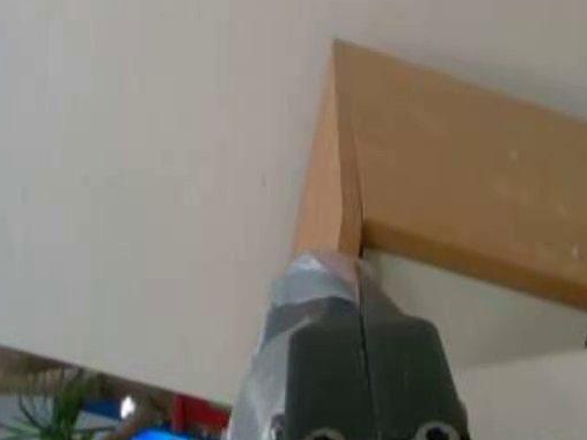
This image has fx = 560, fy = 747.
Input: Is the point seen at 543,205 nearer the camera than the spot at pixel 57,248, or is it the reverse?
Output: point seen at 543,205
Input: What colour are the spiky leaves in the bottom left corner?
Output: Green
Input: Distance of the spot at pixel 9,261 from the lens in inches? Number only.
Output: 29.5
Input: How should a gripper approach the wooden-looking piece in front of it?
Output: Move in slowly and close gently on its edge, so that it doesn't get knocked or scratched.
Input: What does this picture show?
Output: A dark gripper, partly covered in something clear and shiny, reaches toward a brown wooden-looking piece with a corner against a pale, plain surface, with some colourful clutter and green leaves at the lower left.
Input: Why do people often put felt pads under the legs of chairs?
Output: The pads keep the legs from scratching the floor and make the chairs quieter to move.
